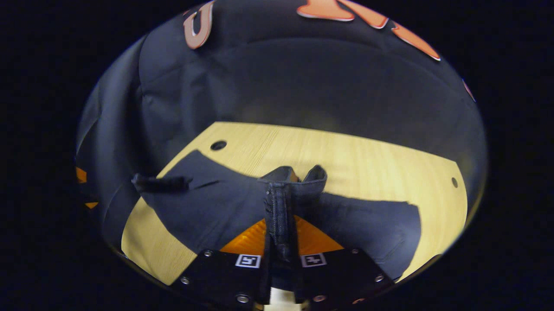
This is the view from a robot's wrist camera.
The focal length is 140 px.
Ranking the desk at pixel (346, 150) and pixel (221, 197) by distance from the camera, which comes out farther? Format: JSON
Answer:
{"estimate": "desk at pixel (346, 150)"}
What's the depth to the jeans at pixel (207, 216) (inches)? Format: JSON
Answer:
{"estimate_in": 9.0}
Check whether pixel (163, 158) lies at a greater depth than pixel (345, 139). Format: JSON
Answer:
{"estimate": true}
